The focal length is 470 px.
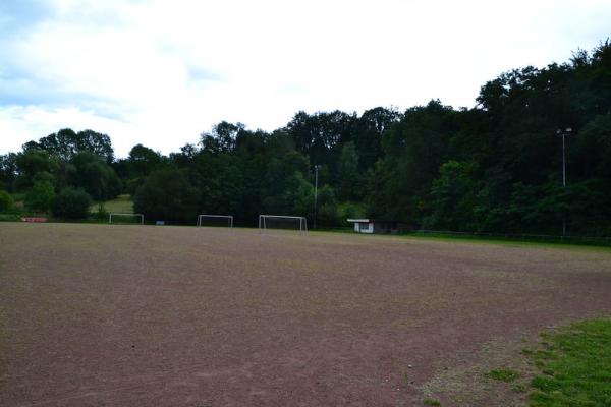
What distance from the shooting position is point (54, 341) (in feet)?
24.0

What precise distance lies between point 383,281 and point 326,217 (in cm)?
5900

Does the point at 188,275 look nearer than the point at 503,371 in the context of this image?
No

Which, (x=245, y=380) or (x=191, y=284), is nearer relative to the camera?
(x=245, y=380)

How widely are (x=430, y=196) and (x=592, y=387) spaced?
63237mm

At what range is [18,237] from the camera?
29.0 metres

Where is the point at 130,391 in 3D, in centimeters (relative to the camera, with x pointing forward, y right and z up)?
(533, -198, -213)

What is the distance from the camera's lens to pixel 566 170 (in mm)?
44250

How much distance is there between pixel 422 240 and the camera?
42.9 metres

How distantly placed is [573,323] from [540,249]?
77.7 feet

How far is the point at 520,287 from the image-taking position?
45.1ft

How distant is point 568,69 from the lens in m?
46.6

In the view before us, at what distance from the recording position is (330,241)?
117ft

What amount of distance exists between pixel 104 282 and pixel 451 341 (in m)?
9.35

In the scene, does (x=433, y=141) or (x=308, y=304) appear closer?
(x=308, y=304)

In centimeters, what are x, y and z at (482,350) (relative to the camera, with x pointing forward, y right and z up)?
(731, 275, -229)

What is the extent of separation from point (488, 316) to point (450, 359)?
3421mm

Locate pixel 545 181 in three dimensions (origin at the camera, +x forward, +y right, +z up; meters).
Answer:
(45.69, 23.37, 2.13)

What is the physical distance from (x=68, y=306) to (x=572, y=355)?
9.30m

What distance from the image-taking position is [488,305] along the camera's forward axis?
1098cm

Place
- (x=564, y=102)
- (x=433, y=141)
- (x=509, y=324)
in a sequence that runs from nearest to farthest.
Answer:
(x=509, y=324) → (x=564, y=102) → (x=433, y=141)

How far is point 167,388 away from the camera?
5.46m

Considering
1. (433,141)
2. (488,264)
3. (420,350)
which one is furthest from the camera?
(433,141)
